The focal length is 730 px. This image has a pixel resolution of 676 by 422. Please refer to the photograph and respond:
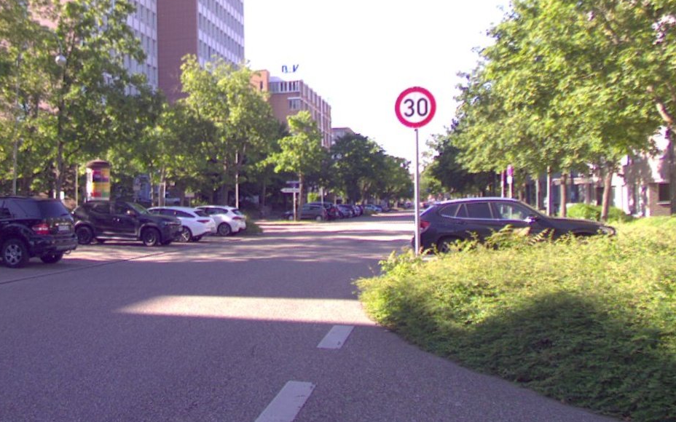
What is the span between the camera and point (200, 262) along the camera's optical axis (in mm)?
20371

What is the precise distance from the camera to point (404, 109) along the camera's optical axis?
1068 cm

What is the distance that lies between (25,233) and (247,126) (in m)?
20.6

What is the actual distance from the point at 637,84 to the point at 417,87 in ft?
28.5

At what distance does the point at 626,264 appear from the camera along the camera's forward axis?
874cm

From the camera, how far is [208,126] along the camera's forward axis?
3771 cm

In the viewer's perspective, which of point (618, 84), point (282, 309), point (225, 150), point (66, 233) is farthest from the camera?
point (225, 150)

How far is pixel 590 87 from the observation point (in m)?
22.6

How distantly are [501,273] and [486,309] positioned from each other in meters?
0.49

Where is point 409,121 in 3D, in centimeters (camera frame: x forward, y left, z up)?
(1066, -96, 125)

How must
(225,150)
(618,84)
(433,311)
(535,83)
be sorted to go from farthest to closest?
(225,150)
(535,83)
(618,84)
(433,311)

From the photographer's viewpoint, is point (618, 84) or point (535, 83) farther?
point (535, 83)

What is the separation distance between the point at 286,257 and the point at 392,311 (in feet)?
43.1

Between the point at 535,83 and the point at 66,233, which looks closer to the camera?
the point at 66,233

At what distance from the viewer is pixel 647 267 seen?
8.35 meters

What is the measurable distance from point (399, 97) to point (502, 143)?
27.7 metres

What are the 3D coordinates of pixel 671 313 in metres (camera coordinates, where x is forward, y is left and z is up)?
(6.30, -2.50, -0.76)

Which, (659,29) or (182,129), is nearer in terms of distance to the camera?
(659,29)

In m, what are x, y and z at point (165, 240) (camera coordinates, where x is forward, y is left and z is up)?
(25.74, 6.22, -1.07)

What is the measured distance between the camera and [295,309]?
420 inches

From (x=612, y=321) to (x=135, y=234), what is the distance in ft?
69.6

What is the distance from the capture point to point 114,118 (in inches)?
1060

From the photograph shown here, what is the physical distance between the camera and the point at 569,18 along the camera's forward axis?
18857 millimetres
